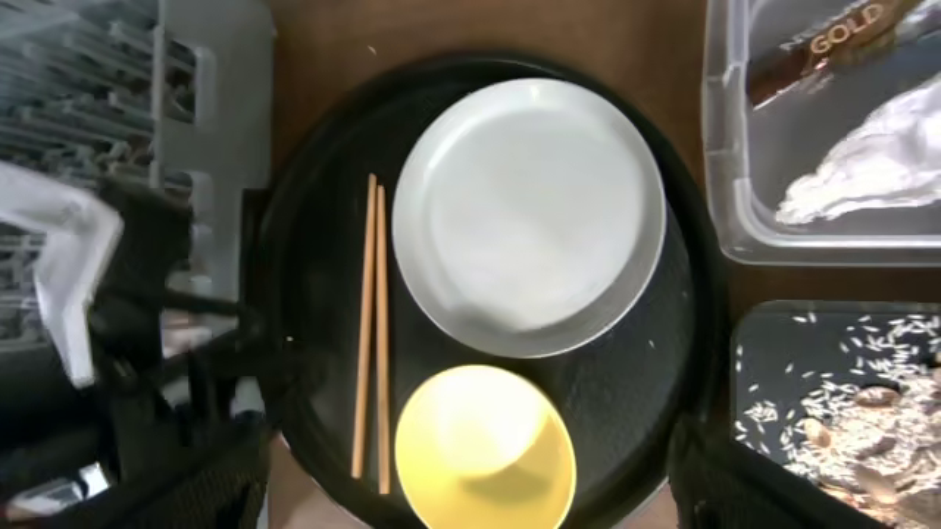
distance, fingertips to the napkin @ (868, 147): 0.272 m.
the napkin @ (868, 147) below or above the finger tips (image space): Above.
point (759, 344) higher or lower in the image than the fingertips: Higher.
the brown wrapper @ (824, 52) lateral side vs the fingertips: Right.
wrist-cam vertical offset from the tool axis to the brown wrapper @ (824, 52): Up: 0.069 m.
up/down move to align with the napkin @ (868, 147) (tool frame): Up: 0.024 m.
